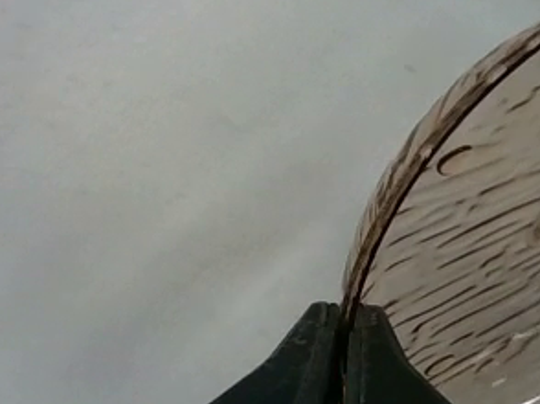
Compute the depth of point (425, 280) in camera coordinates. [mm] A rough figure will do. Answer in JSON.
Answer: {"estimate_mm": 160}
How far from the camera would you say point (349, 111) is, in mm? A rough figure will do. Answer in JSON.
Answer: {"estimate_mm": 372}
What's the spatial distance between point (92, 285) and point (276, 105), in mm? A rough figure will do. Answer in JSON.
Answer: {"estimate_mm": 122}
